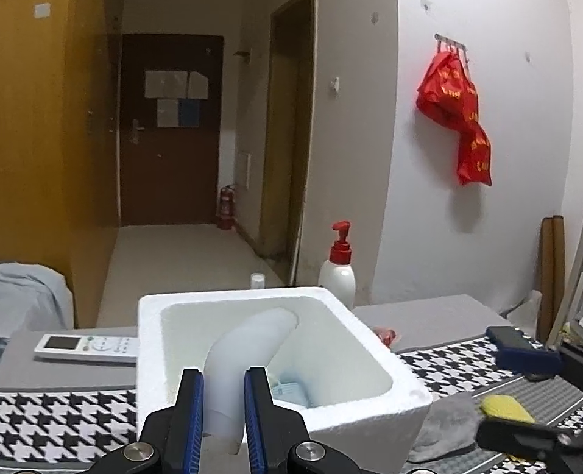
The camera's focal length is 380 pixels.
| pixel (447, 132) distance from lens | 1.58 m. |
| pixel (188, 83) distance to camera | 3.54 m. |
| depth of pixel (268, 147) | 2.91 m. |
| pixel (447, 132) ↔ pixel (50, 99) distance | 1.63 m. |
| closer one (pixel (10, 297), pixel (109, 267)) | Pixel (10, 297). |
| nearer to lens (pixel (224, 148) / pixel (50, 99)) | Pixel (50, 99). |
